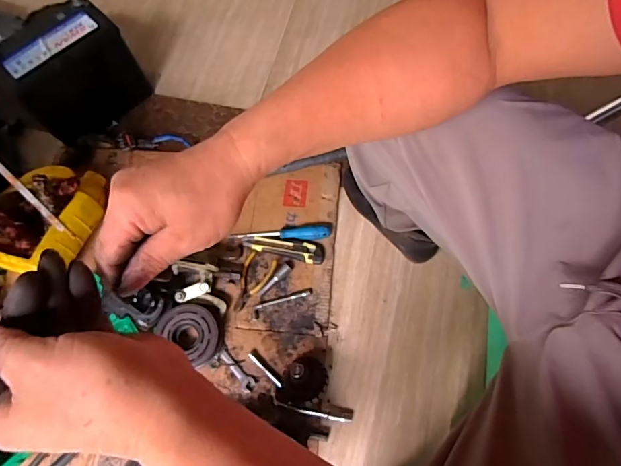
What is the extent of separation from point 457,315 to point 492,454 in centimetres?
48.2

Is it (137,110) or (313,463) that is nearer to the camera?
(313,463)

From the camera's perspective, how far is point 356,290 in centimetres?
81.4

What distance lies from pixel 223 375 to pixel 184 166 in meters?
0.573

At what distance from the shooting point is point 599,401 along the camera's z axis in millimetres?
338

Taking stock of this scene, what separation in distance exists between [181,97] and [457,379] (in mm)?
860

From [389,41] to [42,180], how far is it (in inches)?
28.44

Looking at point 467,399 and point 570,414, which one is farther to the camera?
point 467,399

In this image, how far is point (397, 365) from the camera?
758 millimetres

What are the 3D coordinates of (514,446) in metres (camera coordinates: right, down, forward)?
(0.159, 0.167, 0.329)

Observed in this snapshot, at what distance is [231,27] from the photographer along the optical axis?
1.092 meters

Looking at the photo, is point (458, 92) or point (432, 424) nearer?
point (458, 92)

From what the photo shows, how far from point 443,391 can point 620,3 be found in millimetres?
634

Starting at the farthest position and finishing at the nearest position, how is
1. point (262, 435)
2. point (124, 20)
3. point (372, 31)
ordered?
point (124, 20)
point (372, 31)
point (262, 435)

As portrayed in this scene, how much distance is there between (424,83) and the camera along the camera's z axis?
318mm

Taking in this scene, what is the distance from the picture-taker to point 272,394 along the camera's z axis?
74.3 centimetres

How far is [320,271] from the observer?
32.44 inches

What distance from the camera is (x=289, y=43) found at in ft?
3.554

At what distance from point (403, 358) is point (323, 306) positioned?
0.171 meters

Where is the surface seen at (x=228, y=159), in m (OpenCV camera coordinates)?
(-0.055, -0.049, 0.290)

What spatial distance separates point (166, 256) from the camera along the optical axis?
29.4 cm

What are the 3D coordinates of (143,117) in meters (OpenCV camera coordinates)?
(-0.387, -0.268, 1.013)

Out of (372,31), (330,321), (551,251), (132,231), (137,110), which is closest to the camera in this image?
(132,231)
